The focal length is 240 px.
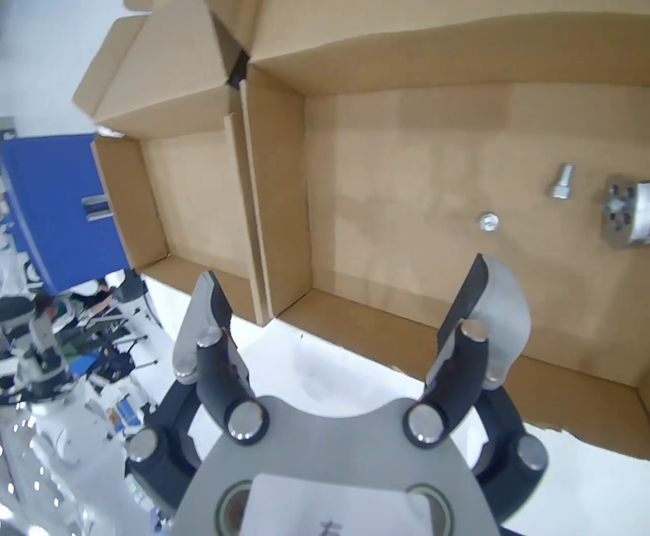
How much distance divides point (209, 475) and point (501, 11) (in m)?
0.185

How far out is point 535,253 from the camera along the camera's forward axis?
174mm

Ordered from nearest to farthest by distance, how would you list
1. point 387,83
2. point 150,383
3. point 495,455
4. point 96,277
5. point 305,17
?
point 495,455 → point 305,17 → point 387,83 → point 96,277 → point 150,383

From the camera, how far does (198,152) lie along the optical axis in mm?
312

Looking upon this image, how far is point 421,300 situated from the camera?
0.227m

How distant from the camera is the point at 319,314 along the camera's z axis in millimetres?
251

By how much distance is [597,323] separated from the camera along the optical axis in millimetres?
168

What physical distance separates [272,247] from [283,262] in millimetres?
23

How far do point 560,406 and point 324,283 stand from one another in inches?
8.50

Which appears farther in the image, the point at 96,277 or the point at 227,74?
the point at 96,277

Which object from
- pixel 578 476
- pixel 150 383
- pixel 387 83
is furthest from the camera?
pixel 150 383

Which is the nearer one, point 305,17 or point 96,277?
point 305,17

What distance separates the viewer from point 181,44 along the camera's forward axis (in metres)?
0.191

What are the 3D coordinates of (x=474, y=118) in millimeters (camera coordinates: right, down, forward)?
(93, -92, 164)

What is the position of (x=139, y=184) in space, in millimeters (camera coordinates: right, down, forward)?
(-331, -116, 382)

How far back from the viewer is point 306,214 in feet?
0.837

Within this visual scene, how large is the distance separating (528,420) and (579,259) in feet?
0.375

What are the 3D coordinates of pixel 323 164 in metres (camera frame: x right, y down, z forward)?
(-0.012, -0.084, 0.227)

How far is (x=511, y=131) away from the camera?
0.157 m

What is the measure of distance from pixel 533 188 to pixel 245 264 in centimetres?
32.0

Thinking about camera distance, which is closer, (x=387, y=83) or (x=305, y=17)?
(x=305, y=17)

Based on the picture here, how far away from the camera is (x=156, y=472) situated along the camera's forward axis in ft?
0.183

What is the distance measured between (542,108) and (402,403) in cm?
18.9
